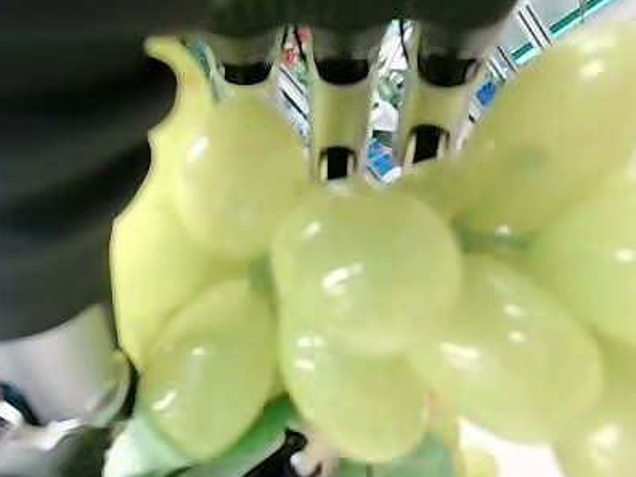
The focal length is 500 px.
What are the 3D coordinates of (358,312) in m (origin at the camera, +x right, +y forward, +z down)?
(0.007, 0.085, 0.012)

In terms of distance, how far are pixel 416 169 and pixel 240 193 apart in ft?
0.146

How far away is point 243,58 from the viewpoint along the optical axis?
112mm

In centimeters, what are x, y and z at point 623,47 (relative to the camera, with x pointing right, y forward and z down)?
(5.3, 10.0, -3.3)

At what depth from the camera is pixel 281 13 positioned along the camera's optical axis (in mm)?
82

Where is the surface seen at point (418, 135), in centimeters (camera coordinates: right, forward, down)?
(2.6, 14.1, -2.6)

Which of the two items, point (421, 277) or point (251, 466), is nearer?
point (421, 277)

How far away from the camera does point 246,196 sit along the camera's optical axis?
11.1cm

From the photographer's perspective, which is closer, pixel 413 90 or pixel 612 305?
pixel 612 305

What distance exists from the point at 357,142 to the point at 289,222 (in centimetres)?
5.7

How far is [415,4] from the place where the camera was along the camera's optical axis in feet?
0.278

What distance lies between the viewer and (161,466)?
4.44 inches

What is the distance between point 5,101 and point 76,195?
1.4 cm

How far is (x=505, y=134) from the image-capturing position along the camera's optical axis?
0.103 meters

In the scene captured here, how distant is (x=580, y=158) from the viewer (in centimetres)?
9.6

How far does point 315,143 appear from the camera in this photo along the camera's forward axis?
0.152 m

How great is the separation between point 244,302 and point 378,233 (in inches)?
1.39

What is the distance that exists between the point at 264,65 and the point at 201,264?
0.046 m

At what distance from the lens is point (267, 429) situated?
0.131m

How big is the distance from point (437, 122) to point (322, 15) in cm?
5.9
